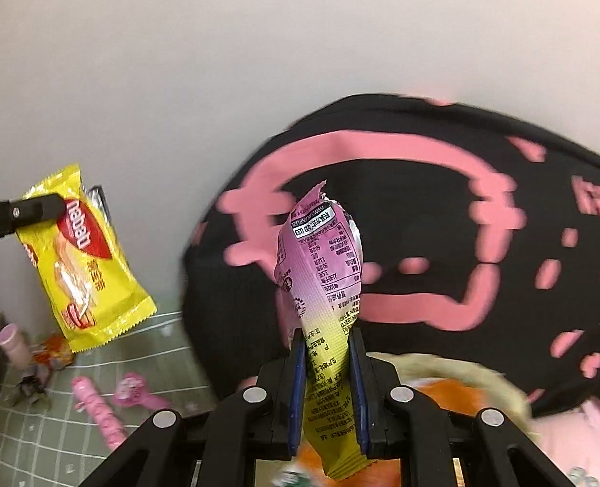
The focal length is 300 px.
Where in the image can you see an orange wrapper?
(54, 350)

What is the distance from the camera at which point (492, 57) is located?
285 mm

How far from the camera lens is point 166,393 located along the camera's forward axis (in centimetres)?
31.7

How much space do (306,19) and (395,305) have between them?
31.6cm

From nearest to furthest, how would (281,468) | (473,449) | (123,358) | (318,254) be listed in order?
(473,449) < (318,254) < (281,468) < (123,358)

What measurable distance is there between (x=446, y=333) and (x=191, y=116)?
1.178 feet

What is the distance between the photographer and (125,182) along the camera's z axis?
1.006 ft

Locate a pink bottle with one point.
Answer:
(14, 343)

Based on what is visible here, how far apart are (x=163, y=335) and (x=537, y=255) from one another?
0.468 m

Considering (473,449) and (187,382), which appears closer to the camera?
(473,449)

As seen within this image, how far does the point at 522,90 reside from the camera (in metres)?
0.311

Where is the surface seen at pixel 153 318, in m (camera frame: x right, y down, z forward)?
(-0.199, 0.097, 0.355)

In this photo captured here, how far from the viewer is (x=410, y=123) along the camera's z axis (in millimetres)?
283

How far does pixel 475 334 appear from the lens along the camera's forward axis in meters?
0.276

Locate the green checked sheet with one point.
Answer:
[14, 446]

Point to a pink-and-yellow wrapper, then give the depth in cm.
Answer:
[321,278], 11.3 cm

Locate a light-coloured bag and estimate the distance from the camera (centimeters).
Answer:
(484, 372), 18.9 centimeters

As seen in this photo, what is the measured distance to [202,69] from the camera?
10.40 inches

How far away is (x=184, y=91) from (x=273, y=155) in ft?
0.418

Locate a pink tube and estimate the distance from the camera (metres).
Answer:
[100,410], 0.266 metres

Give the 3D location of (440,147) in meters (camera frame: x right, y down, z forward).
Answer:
(0.144, -0.103, 0.274)

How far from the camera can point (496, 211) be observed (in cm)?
25.6

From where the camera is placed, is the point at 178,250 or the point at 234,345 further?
the point at 178,250
